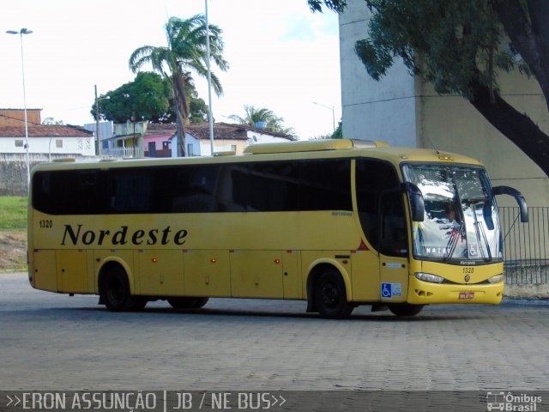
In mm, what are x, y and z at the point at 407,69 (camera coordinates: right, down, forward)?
(3504, -3594, 28062)

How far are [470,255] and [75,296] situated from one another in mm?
16522

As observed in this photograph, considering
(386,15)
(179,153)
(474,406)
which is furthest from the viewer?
(179,153)

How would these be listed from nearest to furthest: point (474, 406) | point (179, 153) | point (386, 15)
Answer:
point (474, 406) < point (386, 15) < point (179, 153)

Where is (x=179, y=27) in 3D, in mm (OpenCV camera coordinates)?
(-5008, -9403, 56438)

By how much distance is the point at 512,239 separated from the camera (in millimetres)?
28359

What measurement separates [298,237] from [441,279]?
10.3ft

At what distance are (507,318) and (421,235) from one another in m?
2.63

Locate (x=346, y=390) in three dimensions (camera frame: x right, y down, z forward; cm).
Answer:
(73, 185, 1071)

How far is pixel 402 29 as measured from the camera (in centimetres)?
2323

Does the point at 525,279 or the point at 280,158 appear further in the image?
the point at 525,279

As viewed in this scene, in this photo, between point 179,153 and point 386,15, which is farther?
point 179,153

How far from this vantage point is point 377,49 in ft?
82.2

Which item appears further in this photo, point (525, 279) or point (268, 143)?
point (525, 279)

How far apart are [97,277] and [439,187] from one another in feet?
27.9

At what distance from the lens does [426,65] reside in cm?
2511

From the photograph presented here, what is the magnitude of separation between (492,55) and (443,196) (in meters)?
5.11

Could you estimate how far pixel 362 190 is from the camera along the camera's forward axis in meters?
20.1

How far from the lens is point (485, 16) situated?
22109 millimetres

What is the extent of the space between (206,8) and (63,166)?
981 inches

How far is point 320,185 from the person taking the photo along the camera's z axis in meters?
20.8

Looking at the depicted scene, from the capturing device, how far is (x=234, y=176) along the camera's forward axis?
2227 cm

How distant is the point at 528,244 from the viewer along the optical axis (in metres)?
28.2
